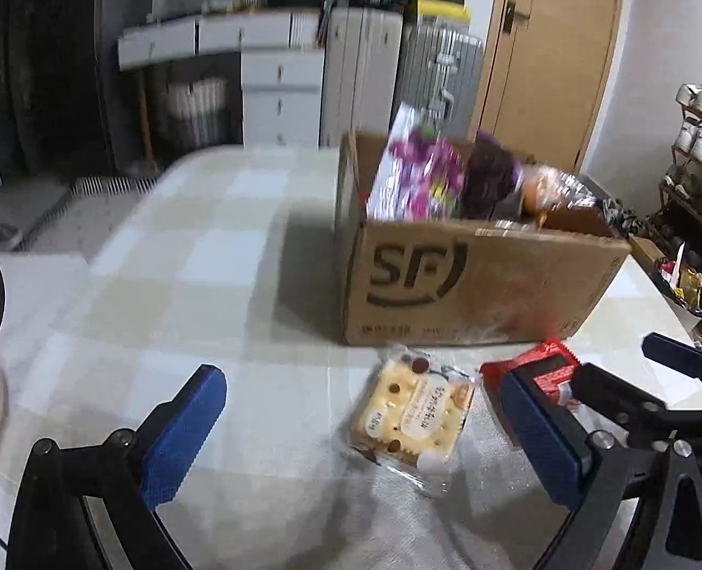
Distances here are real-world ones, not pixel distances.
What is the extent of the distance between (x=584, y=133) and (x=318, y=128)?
216.3 cm

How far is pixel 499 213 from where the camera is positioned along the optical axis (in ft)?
0.815

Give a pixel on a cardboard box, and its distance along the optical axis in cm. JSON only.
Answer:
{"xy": [478, 286], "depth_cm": 22.6}

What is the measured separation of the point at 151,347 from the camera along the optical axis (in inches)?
9.52

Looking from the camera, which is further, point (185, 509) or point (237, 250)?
point (237, 250)

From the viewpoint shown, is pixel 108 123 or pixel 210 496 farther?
pixel 108 123

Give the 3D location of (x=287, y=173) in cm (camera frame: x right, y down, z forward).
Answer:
(-10.4, -17.9, 50.2)

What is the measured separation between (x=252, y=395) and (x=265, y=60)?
1.641 meters

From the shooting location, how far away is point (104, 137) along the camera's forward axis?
1372mm

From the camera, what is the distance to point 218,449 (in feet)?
0.623

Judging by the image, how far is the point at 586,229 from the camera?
25.0cm

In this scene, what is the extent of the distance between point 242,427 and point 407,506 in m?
0.122

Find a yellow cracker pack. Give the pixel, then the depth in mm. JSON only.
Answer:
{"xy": [412, 413], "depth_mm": 206}

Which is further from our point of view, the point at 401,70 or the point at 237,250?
the point at 401,70

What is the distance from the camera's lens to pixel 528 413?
91 mm

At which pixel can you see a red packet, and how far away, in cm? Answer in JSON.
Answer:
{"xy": [542, 365], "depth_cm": 21.6}

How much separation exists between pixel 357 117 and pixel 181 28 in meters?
1.113

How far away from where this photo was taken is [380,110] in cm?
149.9

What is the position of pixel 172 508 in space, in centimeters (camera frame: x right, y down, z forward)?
(-11.6, 14.4, 15.1)

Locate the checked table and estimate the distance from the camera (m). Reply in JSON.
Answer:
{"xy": [200, 258], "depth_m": 0.333}

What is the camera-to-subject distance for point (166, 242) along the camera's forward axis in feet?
1.145
